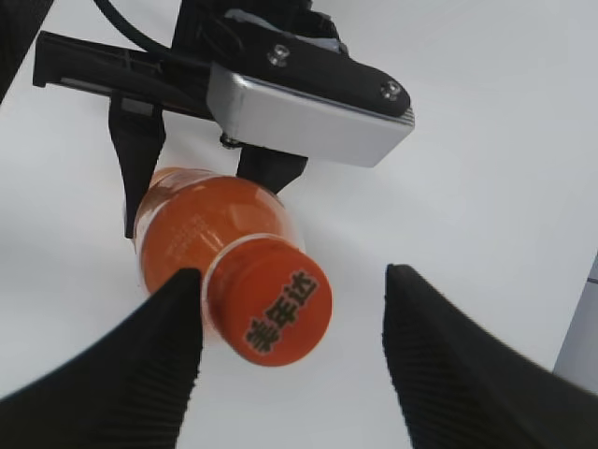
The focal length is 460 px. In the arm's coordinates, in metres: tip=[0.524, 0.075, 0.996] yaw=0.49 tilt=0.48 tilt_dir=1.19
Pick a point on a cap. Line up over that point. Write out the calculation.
Cap: pixel (273, 299)
Going straight down, the gripper lands at: (296, 303)
Offset right in the picture ~ -0.010 m
Offset up in the picture ~ 0.004 m
Picture right, in the arm's axes = (cos(yaw), sin(yaw)) = (cos(0.49), sin(0.49)) = (0.882, 0.471)
Picture up, in the arm's axes = (-sin(yaw), cos(yaw)) = (-0.471, 0.882)
Move = offset right * picture right + offset up * picture up = -0.010 * (0.882, 0.471) + 0.004 * (-0.471, 0.882) = (-0.011, -0.001) m
Goal = tip + move = (0.524, 0.075) + (-0.011, -0.001) = (0.513, 0.074) m
Distance to move = sqrt((-0.011)**2 + (-0.001)**2) = 0.011 m
Already lined up (within 0.02 m)? 0.011 < 0.02, so yes
